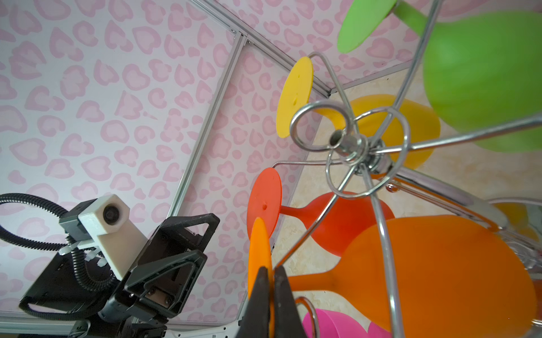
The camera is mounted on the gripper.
Compare the surface at 169,207 with the surface at 50,300: which one is closer to the camera?
(a) the surface at 50,300 (b) the surface at 169,207
Answer:
(a) the surface at 50,300
Compare the surface at 398,148 with the surface at 143,274: which one is closer to the camera?
(a) the surface at 143,274 (b) the surface at 398,148
Answer:
(b) the surface at 398,148
Is the surface at 493,217 less than 0.2 m away from where the picture was taken?
(a) No (b) Yes
Answer:
(b) Yes
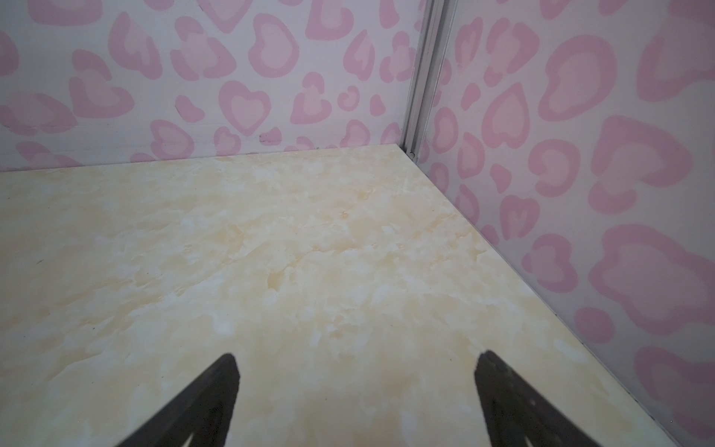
Compare the surface at 450,383 with the surface at 360,305: which one is closer to the camera?
(a) the surface at 360,305 (b) the surface at 450,383
Answer:
(b) the surface at 450,383
Compare the surface at 228,128 with the surface at 528,409: which one is closer to the camera?
(a) the surface at 528,409 (b) the surface at 228,128
Answer:
(a) the surface at 528,409
Is the surface at 264,400 less than 0.08 m away from where the picture was taken?
(a) No (b) Yes
Answer:
(a) No
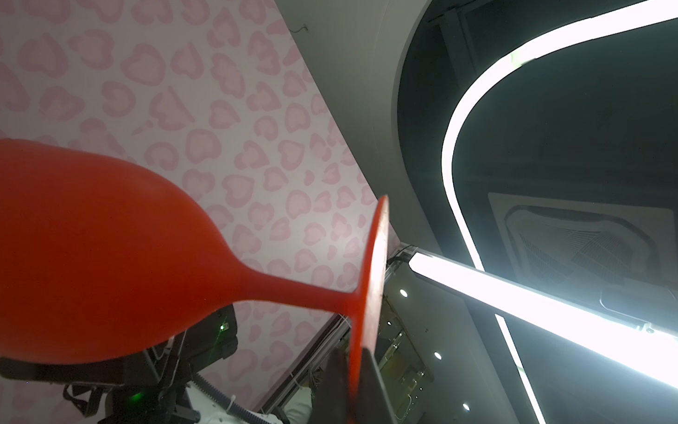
Compare the surface at 532,44 with the surface at 165,165: which one is closer to the camera?
(a) the surface at 165,165 (b) the surface at 532,44
Answer:
(a) the surface at 165,165
Compare the surface at 272,363 with the surface at 558,80: which one is closer to the camera?
(a) the surface at 272,363 (b) the surface at 558,80
Answer:
(a) the surface at 272,363
Is the surface at 401,4 less than 0.8 m away from where the picture was taken?
(a) Yes (b) No
Answer:
(b) No
